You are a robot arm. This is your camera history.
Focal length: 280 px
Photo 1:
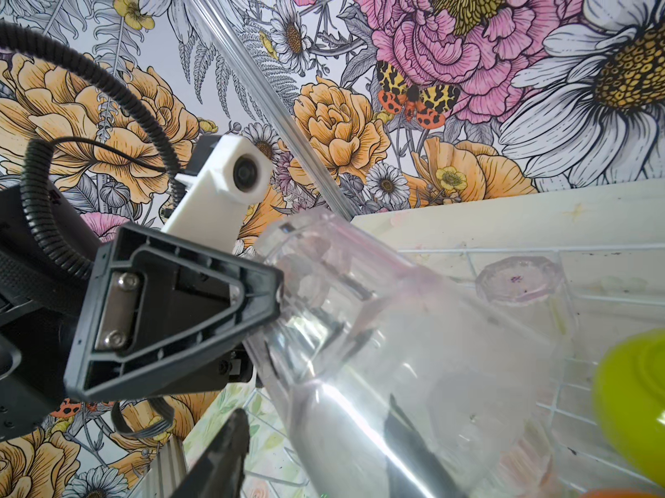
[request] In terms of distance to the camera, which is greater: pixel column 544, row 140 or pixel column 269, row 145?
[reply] Pixel column 269, row 145
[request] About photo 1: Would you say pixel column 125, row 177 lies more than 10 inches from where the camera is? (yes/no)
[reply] Yes
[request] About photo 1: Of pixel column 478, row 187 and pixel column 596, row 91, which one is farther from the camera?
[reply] Pixel column 478, row 187
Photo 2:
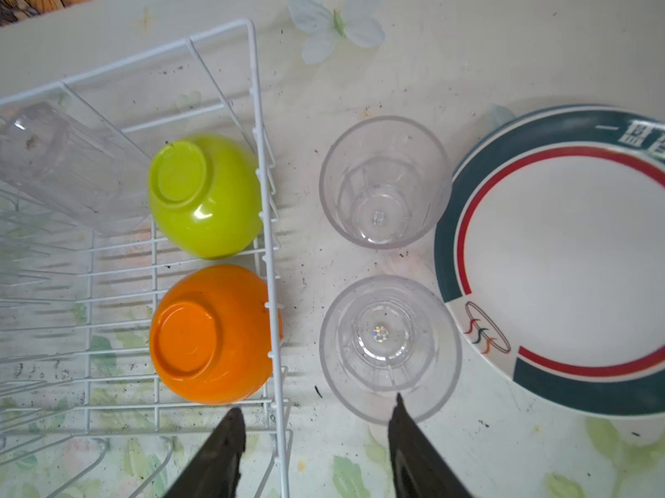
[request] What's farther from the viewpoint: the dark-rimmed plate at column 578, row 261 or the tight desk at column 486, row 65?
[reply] The tight desk
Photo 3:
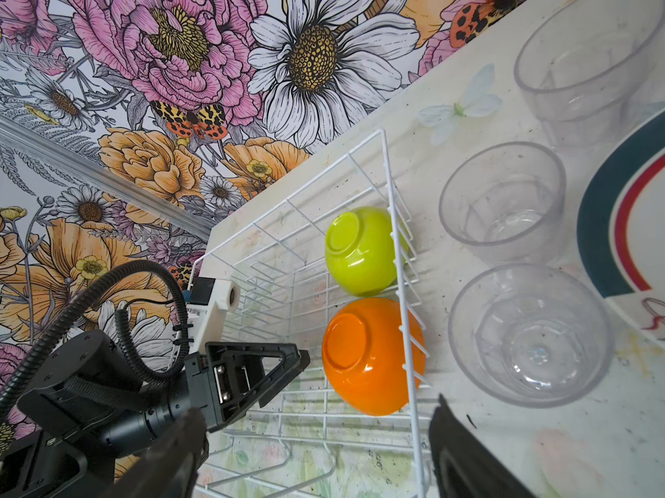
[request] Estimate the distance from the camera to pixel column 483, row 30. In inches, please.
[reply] 17.7 inches
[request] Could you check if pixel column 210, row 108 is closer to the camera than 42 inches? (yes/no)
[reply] Yes
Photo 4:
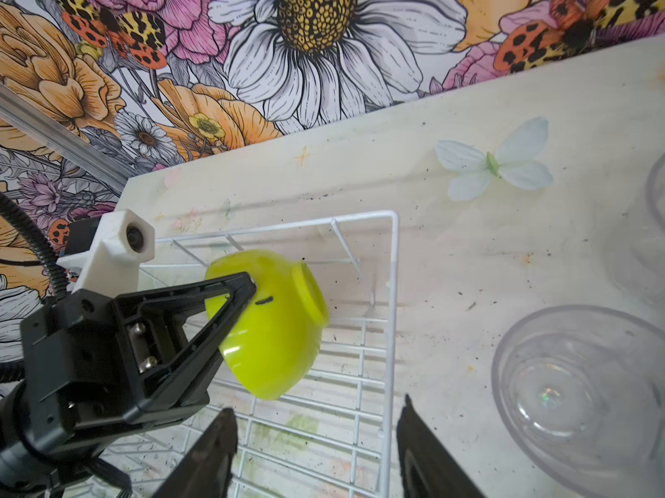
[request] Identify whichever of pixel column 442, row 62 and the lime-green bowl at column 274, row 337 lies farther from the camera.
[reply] Pixel column 442, row 62
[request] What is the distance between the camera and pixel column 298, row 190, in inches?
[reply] 16.1 inches
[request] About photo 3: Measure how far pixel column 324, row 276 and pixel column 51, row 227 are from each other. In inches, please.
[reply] 27.8 inches
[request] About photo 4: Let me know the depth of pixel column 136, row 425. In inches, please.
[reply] 5.6 inches
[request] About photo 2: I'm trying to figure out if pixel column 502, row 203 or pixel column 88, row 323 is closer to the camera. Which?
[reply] Pixel column 502, row 203
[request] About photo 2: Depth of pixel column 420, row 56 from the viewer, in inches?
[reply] 11.5 inches
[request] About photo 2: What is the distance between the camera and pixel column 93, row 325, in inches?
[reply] 10.7 inches
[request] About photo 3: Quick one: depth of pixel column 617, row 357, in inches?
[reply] 8.3 inches
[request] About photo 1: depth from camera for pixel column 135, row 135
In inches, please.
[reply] 23.0 inches
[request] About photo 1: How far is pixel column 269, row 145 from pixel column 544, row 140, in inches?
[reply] 23.3 inches
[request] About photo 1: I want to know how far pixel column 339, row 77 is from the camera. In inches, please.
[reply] 23.3 inches
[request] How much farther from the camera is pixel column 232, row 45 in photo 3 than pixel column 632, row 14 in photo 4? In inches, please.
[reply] 6.7 inches
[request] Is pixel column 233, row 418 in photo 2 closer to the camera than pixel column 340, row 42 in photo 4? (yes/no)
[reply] Yes
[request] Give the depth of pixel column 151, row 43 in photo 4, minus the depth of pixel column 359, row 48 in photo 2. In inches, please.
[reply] 3.5 inches
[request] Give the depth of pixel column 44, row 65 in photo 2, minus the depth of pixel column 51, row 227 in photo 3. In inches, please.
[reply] -10.6 inches
